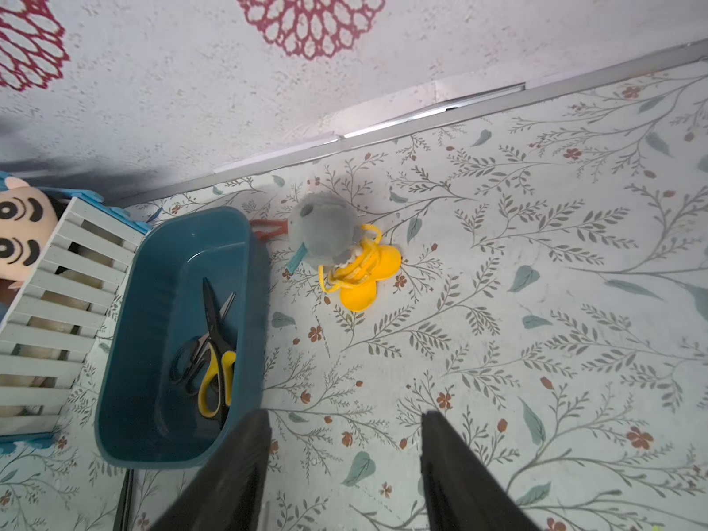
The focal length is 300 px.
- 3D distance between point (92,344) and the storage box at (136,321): 14.5 centimetres
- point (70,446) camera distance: 36.5 centimetres
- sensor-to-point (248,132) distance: 44.8 centimetres
